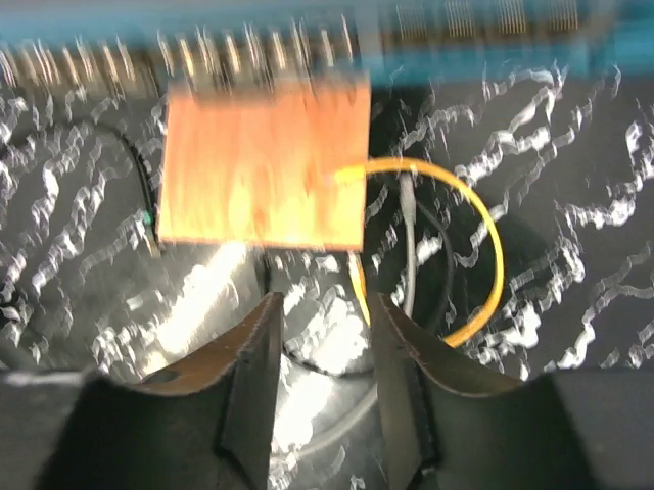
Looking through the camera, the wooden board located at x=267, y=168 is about 42 cm away.
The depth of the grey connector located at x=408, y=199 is 41 cm.
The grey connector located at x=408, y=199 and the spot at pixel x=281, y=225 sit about 13 cm from each other.
